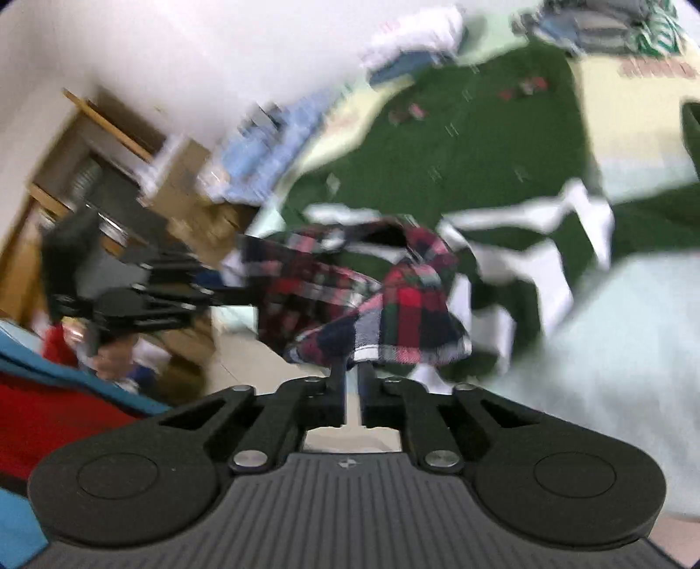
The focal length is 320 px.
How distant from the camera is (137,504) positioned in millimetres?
36

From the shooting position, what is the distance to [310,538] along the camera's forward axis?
37 millimetres

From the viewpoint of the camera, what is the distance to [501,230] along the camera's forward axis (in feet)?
0.822

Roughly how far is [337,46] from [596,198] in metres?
0.914

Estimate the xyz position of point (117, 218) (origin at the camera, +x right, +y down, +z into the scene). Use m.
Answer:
(-2.630, -0.732, 2.968)

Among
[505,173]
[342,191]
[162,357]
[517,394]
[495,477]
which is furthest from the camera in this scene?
[162,357]

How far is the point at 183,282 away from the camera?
289 millimetres

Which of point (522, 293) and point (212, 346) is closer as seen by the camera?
point (522, 293)

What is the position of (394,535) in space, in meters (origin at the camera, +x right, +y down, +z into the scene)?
(0.007, 0.037, 0.037)

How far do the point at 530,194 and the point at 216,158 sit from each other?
137.6 cm

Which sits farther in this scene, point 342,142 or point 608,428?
point 342,142

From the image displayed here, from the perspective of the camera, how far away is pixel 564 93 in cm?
26.4

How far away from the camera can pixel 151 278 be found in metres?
0.264

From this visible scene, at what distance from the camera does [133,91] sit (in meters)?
1.372

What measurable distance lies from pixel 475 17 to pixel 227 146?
1.112 meters

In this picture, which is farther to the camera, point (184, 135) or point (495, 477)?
point (184, 135)

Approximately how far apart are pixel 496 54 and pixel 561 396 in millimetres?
506

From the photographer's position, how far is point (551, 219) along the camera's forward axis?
220mm

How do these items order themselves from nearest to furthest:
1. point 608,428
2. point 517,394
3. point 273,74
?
1. point 608,428
2. point 517,394
3. point 273,74

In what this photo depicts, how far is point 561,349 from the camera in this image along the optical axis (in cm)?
18.1

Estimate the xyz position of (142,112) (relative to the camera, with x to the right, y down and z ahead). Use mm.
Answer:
(-1333, -1107, 1585)

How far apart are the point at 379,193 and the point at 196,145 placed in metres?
1.314

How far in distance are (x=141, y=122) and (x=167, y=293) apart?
2269mm
